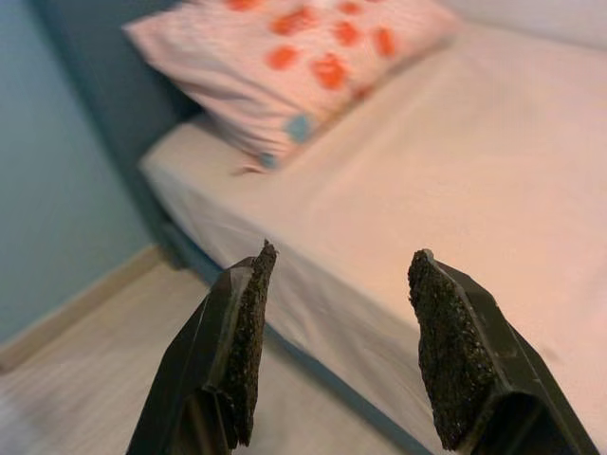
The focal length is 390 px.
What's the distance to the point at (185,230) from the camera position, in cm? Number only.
81.0
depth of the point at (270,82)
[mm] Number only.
634
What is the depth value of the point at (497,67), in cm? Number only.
81.2
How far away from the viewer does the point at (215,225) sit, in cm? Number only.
67.2
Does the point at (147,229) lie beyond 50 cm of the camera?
Yes
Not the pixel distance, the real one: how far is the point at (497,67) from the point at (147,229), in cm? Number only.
91.1
